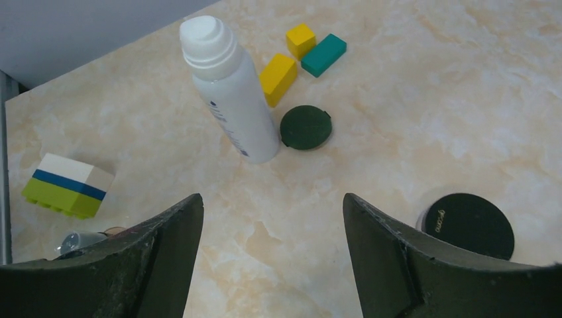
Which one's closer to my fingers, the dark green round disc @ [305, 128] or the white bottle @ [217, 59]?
the white bottle
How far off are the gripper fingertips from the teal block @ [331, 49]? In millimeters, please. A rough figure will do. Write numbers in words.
two hundred thirty millimetres
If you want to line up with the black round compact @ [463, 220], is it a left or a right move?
right
